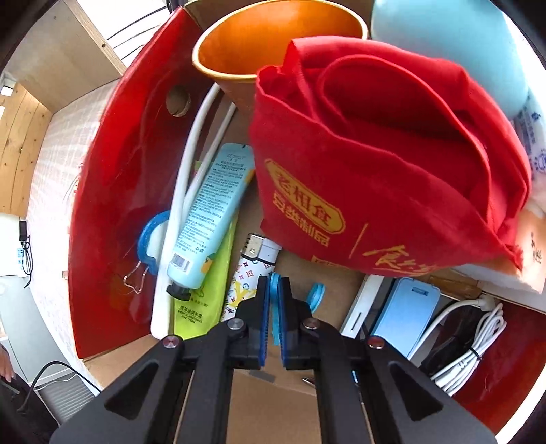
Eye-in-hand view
Input: I need to know: is the point at (x=395, y=313) nearer the camera than the red bag at (x=375, y=164) is? Answer in JSON.
Output: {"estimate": false}
Input: Is the distance from the camera to the lighter at (x=246, y=273) greater than the distance to the red box at (x=113, y=191)? Answer in JSON.
Output: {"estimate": true}
Input: What's the camera's distance to the point at (x=242, y=323)? [centimeters] A rough figure will do. Answer in JSON.
Output: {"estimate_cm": 8}
Input: In this picture, how far from the camera is the blue phone at (x=402, y=314)? [centimeters] A rough figure will do. Answer in JSON.
Output: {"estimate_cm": 10}
Input: From the camera, how far is the point at (x=186, y=231)? [centimeters] A rough figure will do. Answer in JSON.
Output: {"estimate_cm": 12}
Input: Where along the depth axis is the point at (x=268, y=172), counting from the camera? [centimeters] A rough figure will do. Answer in JSON.
Output: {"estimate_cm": 7}
Input: The point at (x=227, y=252) is how far from the red box at (x=113, y=191)? [centimeters] A rough figure will do. Answer in JSON.
Output: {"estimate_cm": 8}
Input: Estimate the camera's range to the point at (x=219, y=161). [centimeters] A rough figure will do. Answer in JSON.
Output: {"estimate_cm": 14}
